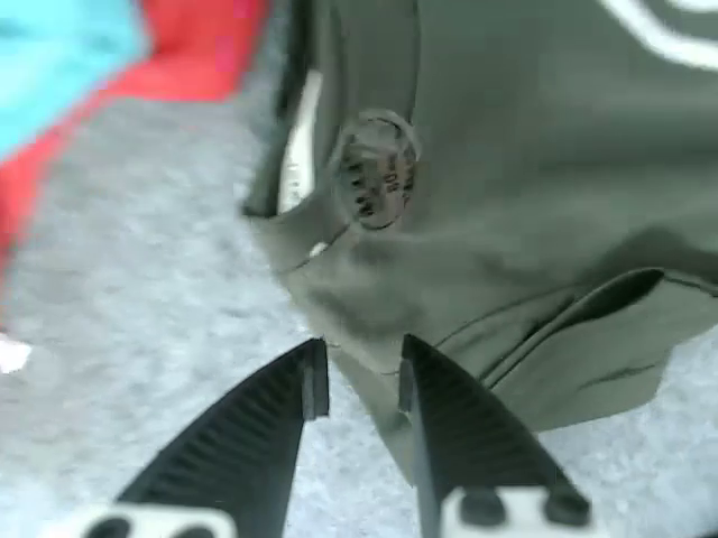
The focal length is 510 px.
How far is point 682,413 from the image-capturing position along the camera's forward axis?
0.223 metres

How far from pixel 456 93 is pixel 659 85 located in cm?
6.2

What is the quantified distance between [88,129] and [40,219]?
3.8cm

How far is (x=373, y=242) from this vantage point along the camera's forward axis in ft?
0.541

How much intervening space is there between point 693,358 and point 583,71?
0.132 meters

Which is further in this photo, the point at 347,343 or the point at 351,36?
the point at 347,343

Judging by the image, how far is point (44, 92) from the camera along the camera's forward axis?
11.8 cm

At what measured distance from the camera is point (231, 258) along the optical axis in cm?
18.0

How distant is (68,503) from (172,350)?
4.16 inches

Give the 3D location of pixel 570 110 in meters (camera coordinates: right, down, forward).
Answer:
(0.066, -0.050, 0.157)

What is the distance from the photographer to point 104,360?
0.651 feet

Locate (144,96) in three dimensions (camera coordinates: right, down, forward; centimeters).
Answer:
(-6.4, -5.2, 15.2)

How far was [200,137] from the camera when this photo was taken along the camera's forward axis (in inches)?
6.24

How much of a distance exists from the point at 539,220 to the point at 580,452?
12.4 cm

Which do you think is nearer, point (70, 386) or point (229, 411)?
point (229, 411)

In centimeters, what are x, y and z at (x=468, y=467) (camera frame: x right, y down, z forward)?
(1.9, 3.4, 8.7)

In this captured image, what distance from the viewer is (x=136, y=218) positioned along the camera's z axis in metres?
0.171

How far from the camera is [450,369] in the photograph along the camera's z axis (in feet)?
0.394

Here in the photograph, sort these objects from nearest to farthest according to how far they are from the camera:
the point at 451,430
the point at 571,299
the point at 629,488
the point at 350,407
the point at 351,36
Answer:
the point at 451,430 → the point at 351,36 → the point at 571,299 → the point at 350,407 → the point at 629,488

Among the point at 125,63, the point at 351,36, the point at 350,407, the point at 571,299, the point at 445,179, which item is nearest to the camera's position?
the point at 125,63

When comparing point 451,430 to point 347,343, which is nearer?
point 451,430

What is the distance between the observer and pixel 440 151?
0.161m

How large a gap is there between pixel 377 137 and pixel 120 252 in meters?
0.098
